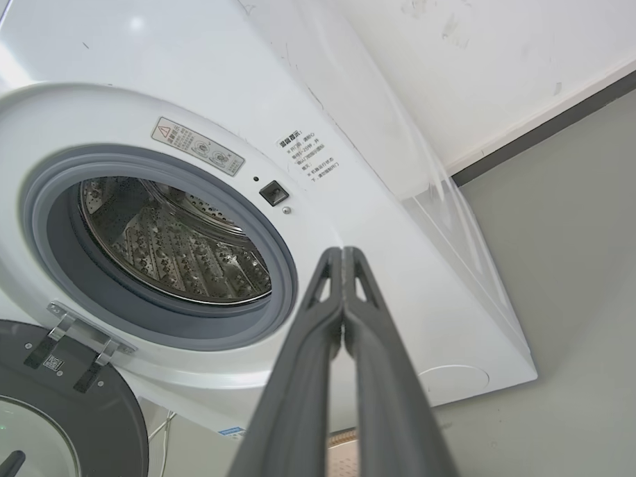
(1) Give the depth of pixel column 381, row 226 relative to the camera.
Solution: 336 mm
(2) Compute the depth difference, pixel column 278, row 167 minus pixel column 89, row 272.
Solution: -190 mm
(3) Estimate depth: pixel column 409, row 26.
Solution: 740 mm
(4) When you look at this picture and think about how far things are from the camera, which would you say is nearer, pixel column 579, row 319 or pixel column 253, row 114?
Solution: pixel column 253, row 114
